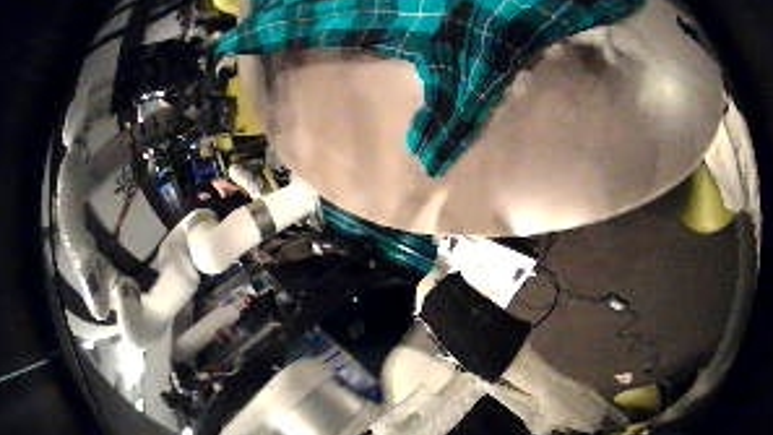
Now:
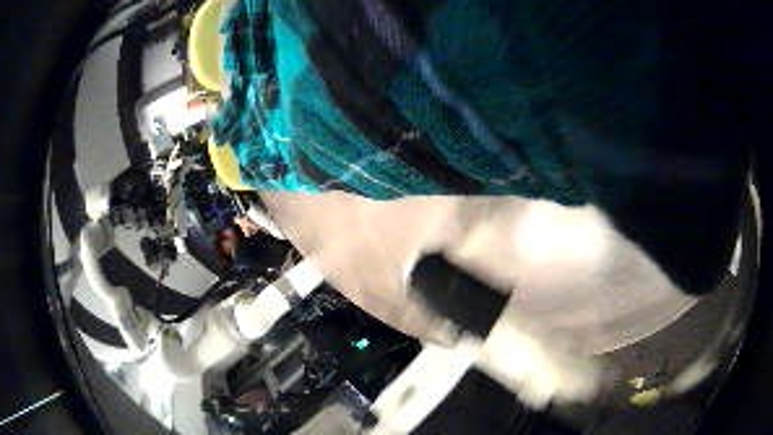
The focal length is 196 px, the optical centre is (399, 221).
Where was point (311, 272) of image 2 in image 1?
[294, 198]
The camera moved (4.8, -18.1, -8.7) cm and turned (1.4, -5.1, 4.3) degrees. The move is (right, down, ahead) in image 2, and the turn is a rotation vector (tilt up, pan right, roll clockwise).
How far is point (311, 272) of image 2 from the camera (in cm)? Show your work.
In image 1: (294, 198)
Lens distortion: too large to triangulate
Depth ≈ 56.0 cm
